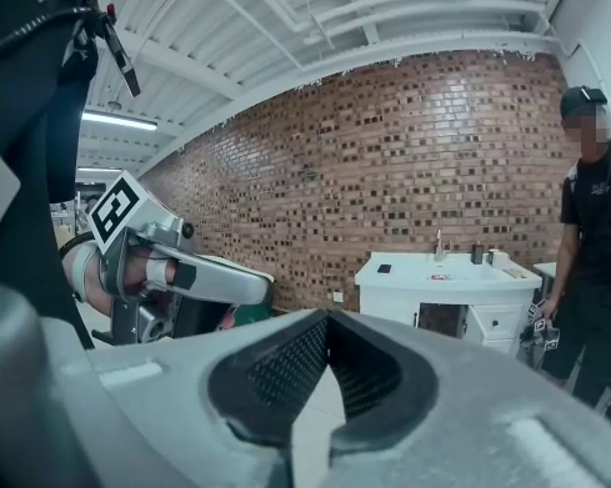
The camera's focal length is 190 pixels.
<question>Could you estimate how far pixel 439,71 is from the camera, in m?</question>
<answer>0.87m</answer>
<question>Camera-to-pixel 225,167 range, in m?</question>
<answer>2.21m</answer>
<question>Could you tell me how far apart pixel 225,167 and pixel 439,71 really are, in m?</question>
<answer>2.48m</answer>
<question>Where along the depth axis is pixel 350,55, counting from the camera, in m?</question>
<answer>1.12m</answer>
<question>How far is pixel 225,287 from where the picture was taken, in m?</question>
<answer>0.15m</answer>
